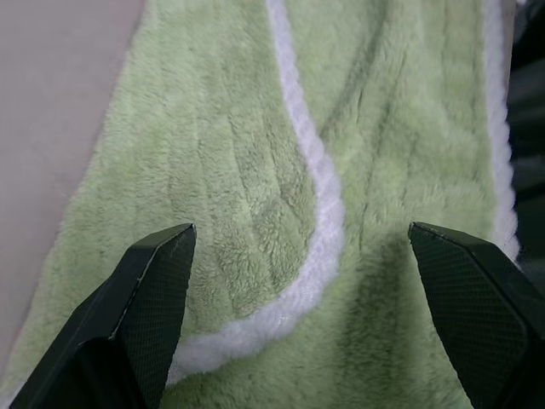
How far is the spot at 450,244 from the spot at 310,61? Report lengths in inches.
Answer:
about 3.6 inches
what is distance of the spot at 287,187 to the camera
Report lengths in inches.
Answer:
about 4.3 inches
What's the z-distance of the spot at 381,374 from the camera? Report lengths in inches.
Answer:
about 3.5 inches
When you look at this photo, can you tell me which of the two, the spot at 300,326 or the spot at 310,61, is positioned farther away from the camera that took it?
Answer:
the spot at 310,61
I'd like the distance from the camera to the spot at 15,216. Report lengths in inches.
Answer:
about 4.7 inches
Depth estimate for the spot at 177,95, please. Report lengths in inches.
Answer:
about 5.3 inches
